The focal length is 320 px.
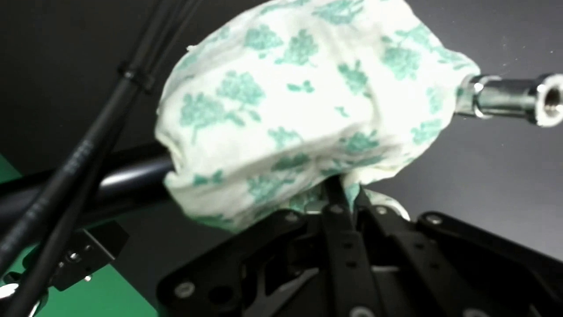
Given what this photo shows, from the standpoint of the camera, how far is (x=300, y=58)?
112 mm

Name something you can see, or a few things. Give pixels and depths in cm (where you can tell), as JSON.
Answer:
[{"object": "towel", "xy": [304, 114], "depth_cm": 10.8}, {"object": "black rod", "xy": [136, 176]}]

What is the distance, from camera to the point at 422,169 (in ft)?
1.035

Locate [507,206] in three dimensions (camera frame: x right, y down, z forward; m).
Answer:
(0.236, 0.049, 0.341)

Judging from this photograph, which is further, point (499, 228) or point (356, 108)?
point (499, 228)

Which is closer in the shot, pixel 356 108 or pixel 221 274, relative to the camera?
pixel 221 274

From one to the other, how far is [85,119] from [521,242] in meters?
0.459

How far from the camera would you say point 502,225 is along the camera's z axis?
349 millimetres

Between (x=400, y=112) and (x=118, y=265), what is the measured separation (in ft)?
1.085

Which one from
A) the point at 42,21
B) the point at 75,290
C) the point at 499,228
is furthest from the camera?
the point at 499,228

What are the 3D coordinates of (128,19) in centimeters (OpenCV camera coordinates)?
(-11.8, -10.8, 24.7)

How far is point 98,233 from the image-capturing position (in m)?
0.287

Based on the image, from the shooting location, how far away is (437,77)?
0.386 feet

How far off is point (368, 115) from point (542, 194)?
335 millimetres

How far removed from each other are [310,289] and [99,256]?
0.872 feet

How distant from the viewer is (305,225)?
0.120 meters

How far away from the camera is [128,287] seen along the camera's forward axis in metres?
0.343

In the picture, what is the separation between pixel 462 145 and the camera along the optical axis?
30.9cm
